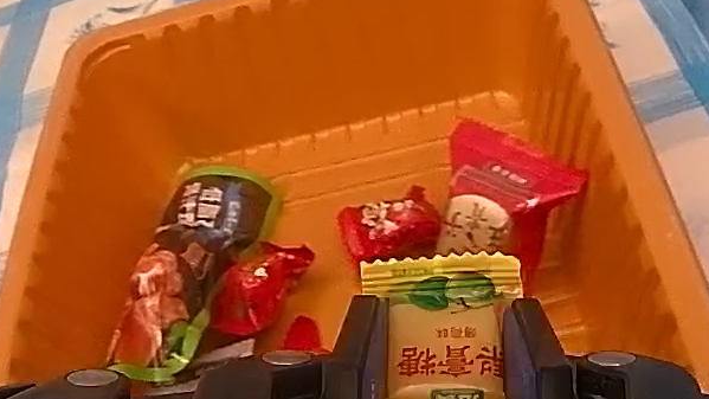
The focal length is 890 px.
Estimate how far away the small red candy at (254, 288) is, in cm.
32.8
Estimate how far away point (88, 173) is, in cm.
33.2
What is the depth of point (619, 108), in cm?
27.7
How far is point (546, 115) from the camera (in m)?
0.339
